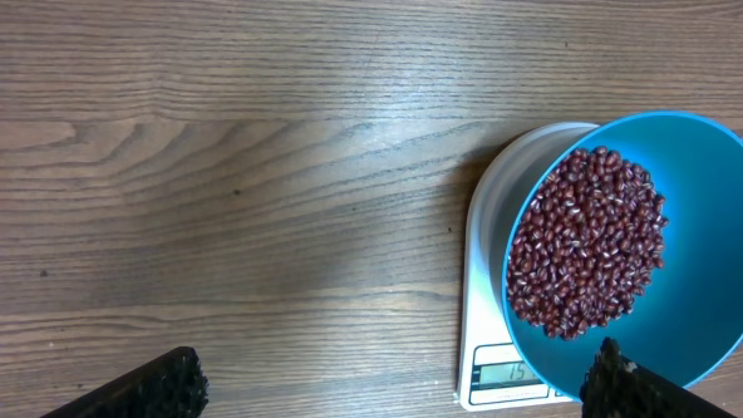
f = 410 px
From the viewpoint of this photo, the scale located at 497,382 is 12.5 inches away.
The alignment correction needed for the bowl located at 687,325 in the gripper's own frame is 7.4 inches to the right and 4.0 inches down.
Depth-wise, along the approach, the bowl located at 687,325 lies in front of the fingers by 5.5 inches.
